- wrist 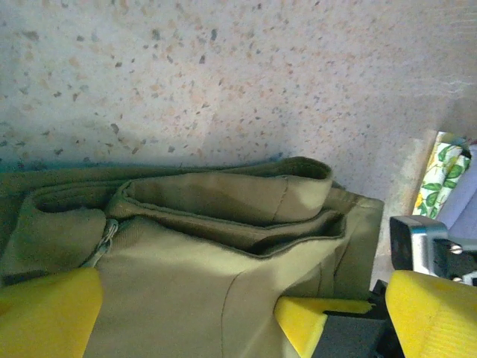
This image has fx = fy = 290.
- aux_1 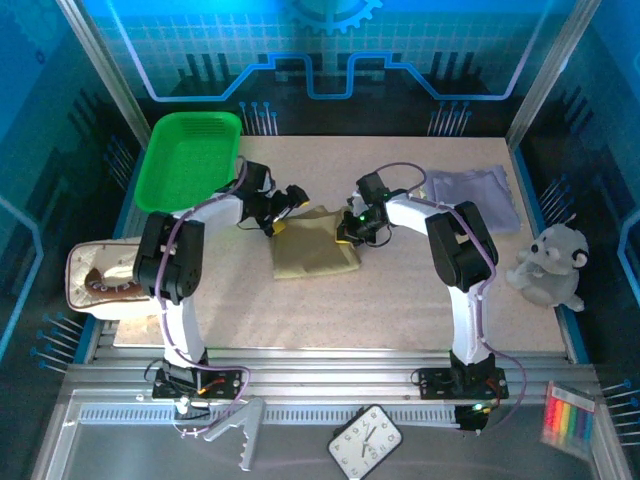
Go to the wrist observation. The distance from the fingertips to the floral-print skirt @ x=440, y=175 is 37.8 cm.
